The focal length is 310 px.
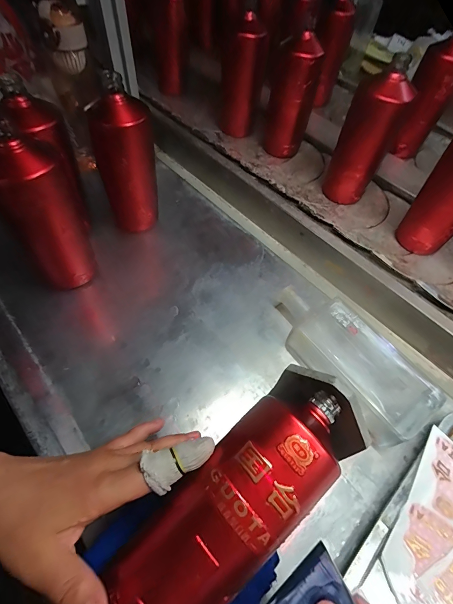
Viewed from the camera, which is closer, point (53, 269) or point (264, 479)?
point (264, 479)

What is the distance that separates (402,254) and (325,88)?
0.541m

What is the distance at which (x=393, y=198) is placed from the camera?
623 millimetres

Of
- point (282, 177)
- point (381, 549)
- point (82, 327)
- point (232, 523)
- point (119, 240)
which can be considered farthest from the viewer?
point (282, 177)

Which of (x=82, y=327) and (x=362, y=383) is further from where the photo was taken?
(x=82, y=327)

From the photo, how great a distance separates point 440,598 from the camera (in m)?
0.288

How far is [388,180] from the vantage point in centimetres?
69.5

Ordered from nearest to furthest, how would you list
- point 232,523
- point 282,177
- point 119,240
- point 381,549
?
point 232,523
point 381,549
point 119,240
point 282,177

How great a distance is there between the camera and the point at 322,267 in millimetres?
516

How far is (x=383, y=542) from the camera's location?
0.299 m

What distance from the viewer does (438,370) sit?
1.529 ft

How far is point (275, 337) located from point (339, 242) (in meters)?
0.198

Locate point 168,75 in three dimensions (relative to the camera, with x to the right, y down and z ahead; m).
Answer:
(-0.155, -0.610, 0.834)

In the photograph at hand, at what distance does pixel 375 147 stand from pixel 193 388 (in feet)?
1.545

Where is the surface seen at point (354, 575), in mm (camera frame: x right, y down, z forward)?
(116, 246, 279)

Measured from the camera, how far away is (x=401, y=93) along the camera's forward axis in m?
0.444

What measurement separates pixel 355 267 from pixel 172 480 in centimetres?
39.2

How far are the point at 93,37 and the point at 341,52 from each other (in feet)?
1.859

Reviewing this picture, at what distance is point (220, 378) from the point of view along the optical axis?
39.5 centimetres

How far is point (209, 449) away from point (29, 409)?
0.755 ft

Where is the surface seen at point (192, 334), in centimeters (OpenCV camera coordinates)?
(-4.7, 4.4, 43.1)

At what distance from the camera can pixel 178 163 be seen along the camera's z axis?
2.378ft

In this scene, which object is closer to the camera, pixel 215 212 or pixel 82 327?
pixel 82 327
